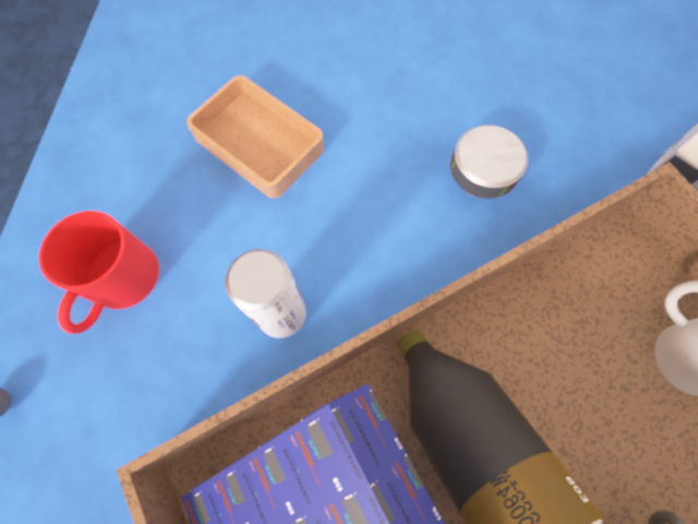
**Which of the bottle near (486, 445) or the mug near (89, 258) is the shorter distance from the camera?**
bottle

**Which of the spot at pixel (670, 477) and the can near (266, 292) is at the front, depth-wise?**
can near (266, 292)

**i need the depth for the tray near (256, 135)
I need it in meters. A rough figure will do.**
0.55

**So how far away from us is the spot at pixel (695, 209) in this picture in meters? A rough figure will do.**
0.44

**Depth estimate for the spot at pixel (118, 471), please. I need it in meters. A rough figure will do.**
0.36

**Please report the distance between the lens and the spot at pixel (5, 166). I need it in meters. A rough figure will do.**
1.38

